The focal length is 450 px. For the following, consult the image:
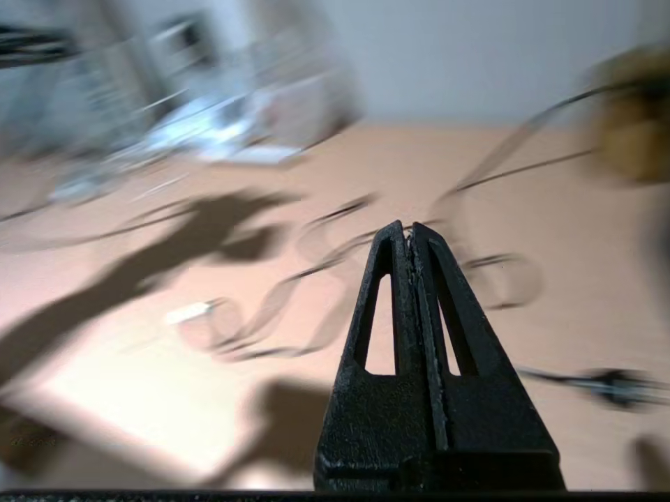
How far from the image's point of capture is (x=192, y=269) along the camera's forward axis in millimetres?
599

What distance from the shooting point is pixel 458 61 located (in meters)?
0.579

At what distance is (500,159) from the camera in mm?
563

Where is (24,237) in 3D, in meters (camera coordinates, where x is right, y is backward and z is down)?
(-0.523, -0.796, -0.023)

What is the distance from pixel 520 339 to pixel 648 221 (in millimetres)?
194

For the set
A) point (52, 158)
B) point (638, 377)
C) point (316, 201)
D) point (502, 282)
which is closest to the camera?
point (638, 377)

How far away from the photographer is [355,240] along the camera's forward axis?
21.28 inches

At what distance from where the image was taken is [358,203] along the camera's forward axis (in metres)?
0.584

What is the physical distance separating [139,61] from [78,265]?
384 mm

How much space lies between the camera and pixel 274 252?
57.0cm

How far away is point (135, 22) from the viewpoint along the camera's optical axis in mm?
780

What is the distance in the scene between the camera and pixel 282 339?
0.477 metres

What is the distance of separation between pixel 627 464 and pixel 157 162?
31.82 inches

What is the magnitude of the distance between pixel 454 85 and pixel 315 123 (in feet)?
0.686

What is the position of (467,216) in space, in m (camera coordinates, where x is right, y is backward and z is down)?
(0.155, -0.516, -0.040)

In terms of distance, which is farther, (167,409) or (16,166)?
(16,166)

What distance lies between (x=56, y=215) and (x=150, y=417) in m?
0.514

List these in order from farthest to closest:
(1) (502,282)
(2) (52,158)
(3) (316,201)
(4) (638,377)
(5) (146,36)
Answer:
(2) (52,158), (5) (146,36), (3) (316,201), (1) (502,282), (4) (638,377)

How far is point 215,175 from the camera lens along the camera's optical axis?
0.736 metres

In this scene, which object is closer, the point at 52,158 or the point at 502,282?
the point at 502,282

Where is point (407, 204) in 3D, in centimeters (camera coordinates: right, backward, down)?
(9.1, -55.7, -5.7)

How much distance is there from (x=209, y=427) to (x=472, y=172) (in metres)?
0.418

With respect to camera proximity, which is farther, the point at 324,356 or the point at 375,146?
the point at 375,146
